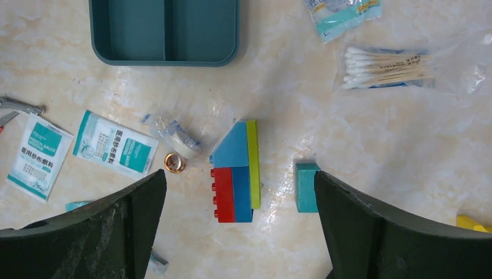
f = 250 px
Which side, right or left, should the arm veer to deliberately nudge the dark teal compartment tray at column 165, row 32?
left

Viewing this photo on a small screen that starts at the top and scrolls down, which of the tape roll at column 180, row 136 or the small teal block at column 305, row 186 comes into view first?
the tape roll

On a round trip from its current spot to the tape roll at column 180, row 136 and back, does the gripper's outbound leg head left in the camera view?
yes

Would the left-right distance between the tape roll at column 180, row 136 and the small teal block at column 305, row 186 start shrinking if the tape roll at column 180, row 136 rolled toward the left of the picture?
no

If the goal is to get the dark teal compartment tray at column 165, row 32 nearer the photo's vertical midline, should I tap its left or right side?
left

